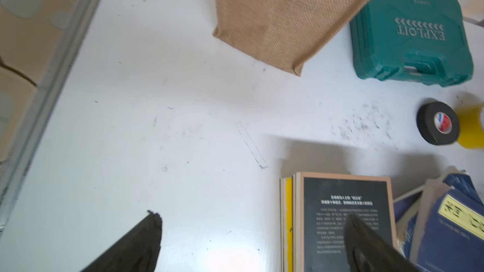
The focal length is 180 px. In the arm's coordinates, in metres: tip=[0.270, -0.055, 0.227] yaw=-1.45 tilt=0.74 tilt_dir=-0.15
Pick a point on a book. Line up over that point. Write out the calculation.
Book: pixel (329, 197)
Spot straight below the gripper: (222, 185)
Offset right in the picture ~ 0.149 m
Offset up in the picture ~ -0.014 m
Picture right, in the arm's axes = (cos(yaw), sin(yaw)) = (cos(-1.45), sin(-1.45)) = (0.121, -0.993)
Picture up, in the arm's axes = (-sin(yaw), cos(yaw)) = (0.993, 0.121)
Move = offset right * picture right + offset up * picture up = 0.149 * (0.121, -0.993) + (-0.014) * (0.993, 0.121) = (0.004, -0.150) m
New position = tip + move = (0.270, -0.055) + (0.004, -0.150) = (0.274, -0.205) m
Distance to move = sqrt(0.004**2 + (-0.150)**2) = 0.150 m
Lined up before moving (within 0.02 m)? 0.150 >= 0.02, so no
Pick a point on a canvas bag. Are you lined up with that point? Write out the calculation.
Canvas bag: pixel (287, 0)
Spot straight below the gripper: (222, 185)
Offset right in the picture ~ 0.063 m
Offset up in the picture ~ 0.214 m
Picture right, in the arm's axes = (cos(yaw), sin(yaw)) = (cos(-1.45), sin(-1.45)) = (0.121, -0.993)
Picture up, in the arm's axes = (-sin(yaw), cos(yaw)) = (0.993, 0.121)
Move = offset right * picture right + offset up * picture up = 0.063 * (0.121, -0.993) + 0.214 * (0.993, 0.121) = (0.220, -0.037) m
New position = tip + move = (0.270, -0.055) + (0.220, -0.037) = (0.490, -0.092) m
Distance to move = sqrt(0.220**2 + (-0.037)**2) = 0.223 m
Lined up (within 0.02 m)? 0.223 >= 0.02, so no
